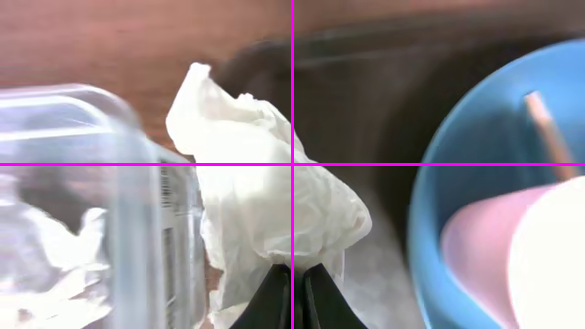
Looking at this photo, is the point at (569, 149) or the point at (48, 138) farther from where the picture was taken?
The point at (569, 149)

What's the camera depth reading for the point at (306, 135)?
0.193 metres

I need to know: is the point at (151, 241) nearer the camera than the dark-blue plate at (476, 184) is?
Yes

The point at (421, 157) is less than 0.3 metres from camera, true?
Yes

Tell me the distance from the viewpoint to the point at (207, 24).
0.209 metres

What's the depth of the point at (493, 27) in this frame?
0.197 metres

